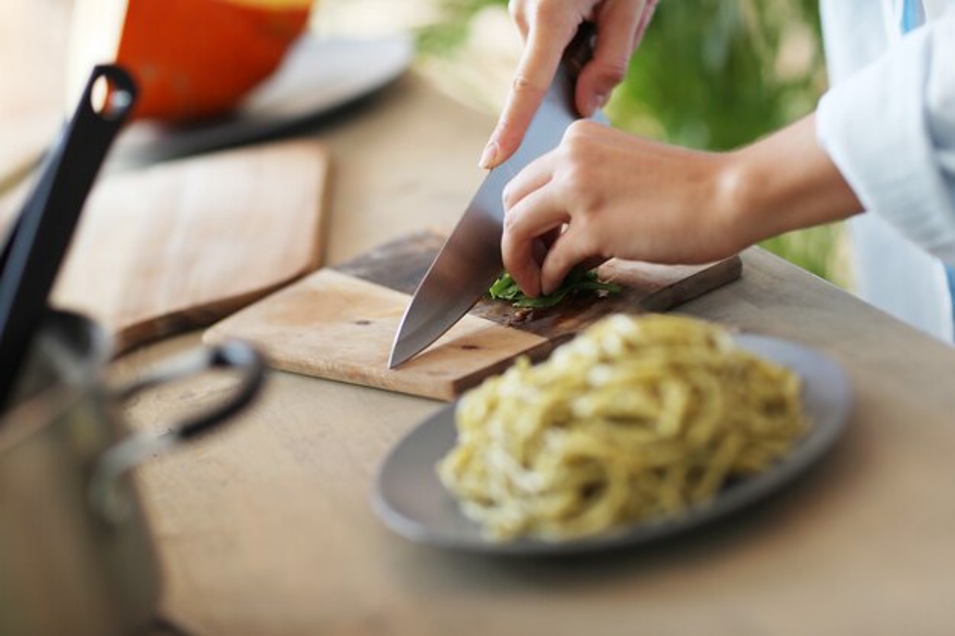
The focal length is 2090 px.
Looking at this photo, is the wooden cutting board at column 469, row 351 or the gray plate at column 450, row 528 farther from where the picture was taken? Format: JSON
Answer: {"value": "wooden cutting board"}
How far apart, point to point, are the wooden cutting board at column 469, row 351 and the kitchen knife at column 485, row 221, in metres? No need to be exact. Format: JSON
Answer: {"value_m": 0.1}
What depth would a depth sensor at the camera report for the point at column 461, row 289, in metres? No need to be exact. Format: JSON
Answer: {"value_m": 1.3}
